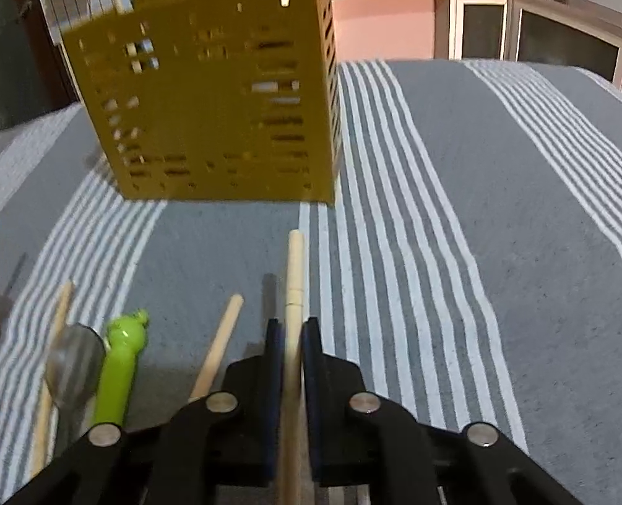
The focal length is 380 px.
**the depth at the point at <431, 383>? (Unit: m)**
It's 0.141m away.

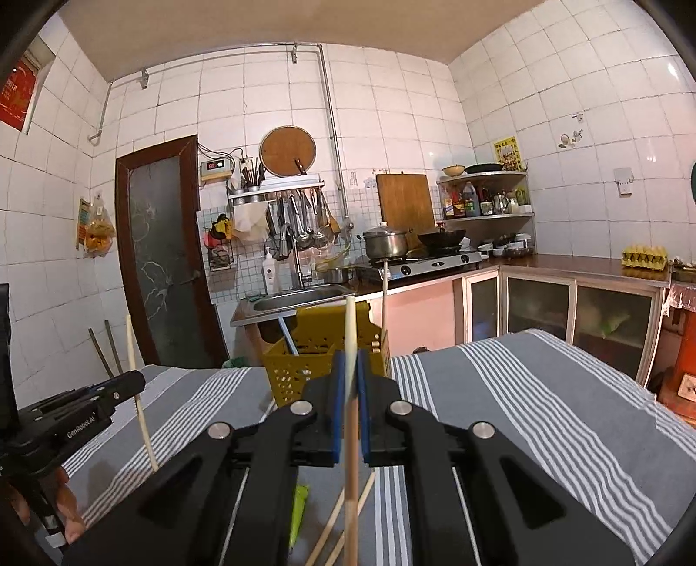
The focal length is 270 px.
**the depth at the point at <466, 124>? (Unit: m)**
It's 2.024m away.

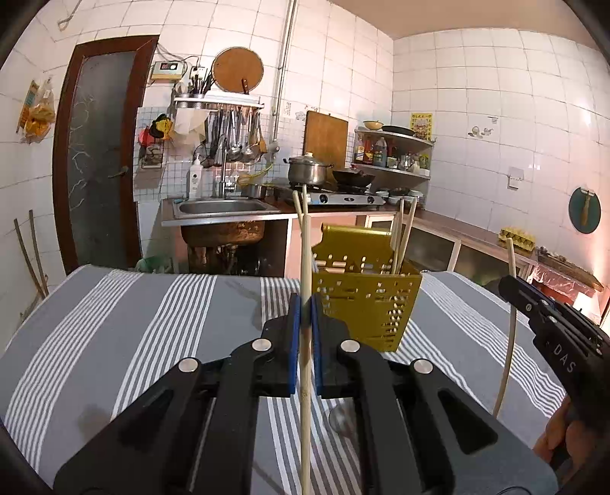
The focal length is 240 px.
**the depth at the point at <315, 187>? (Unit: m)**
It's 1.465m away.

